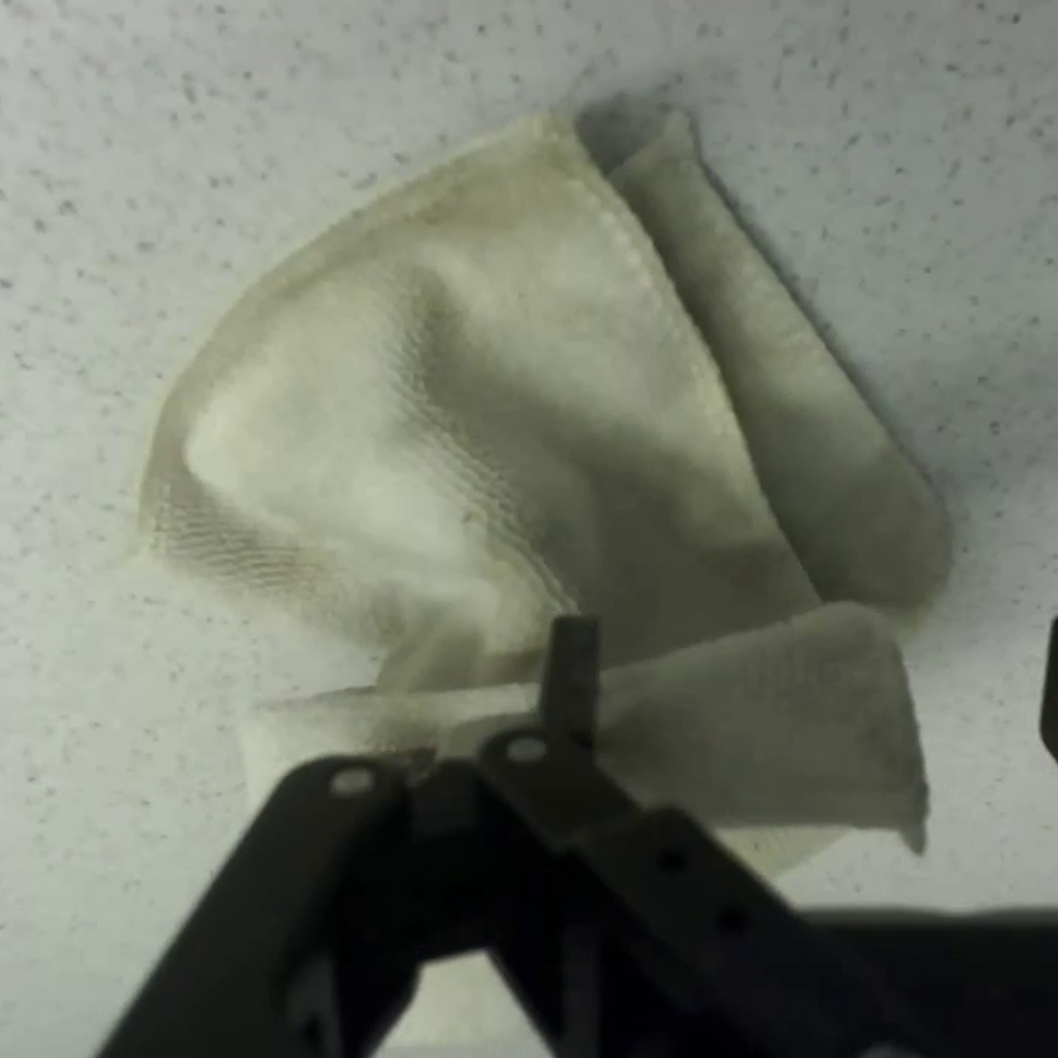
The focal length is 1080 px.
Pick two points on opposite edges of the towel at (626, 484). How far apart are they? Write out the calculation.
True size ≈ 17.4 cm
Edge pixels: (152, 444), (941, 512)
Apparent size = √((941 - 152)² + (512 - 444)²) = 792 px
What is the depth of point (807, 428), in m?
0.234
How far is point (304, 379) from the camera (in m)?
0.201
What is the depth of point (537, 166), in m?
0.188
